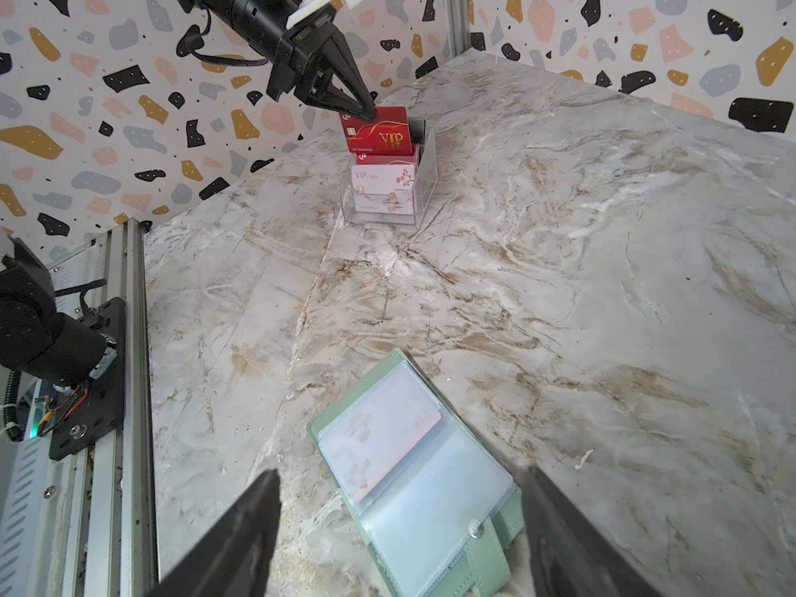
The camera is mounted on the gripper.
If the robot picked up the red VIP card seen at (379, 135) and set it down at the white-pink credit card seen at (379, 430), would the object move farther from the camera or closer to the camera? -> Closer
Is the white-pink credit card seen at (379, 430) positioned on the left of my jaws? -> Yes
Looking at the frame, which way is the white-pink credit card seen at (379, 430) from the red VIP card seen at (379, 135), up or down? -> Down
Which way — left or right — should the gripper slide to avoid the red VIP card seen at (379, 135)? -> Right
